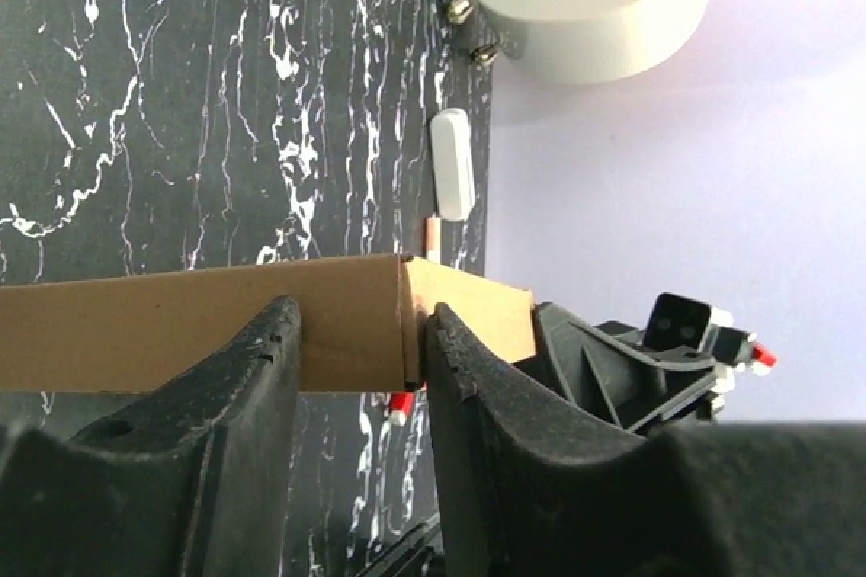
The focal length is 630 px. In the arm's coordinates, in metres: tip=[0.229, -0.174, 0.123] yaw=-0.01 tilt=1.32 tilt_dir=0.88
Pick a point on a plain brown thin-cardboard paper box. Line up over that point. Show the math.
Plain brown thin-cardboard paper box: pixel (96, 335)
Where the gripper would land: (9, 293)
Error right in the image ≈ -0.009 m (measured parallel to the ground, though from here the point appears right of the landing spot)
Error up in the image ≈ -0.008 m
Image right, in the arm's axes = (cos(yaw), sin(yaw)) = (cos(-0.01), sin(-0.01)) = (1.000, -0.010)
Image up, in the arm's axes = (-sin(yaw), cos(yaw)) = (0.010, 1.000)
Move = error right × image right + error up × image up = -0.009 × (1.000, -0.010) + (-0.008) × (0.010, 1.000) = (-0.009, -0.008) m
Target = tip + move = (0.229, -0.174) + (-0.009, -0.008) = (0.220, -0.182) m
Distance to move = √((-0.009)² + (-0.008)²) = 0.012 m
Lined up to begin with (within 0.02 m)? 0.012 < 0.02, so yes
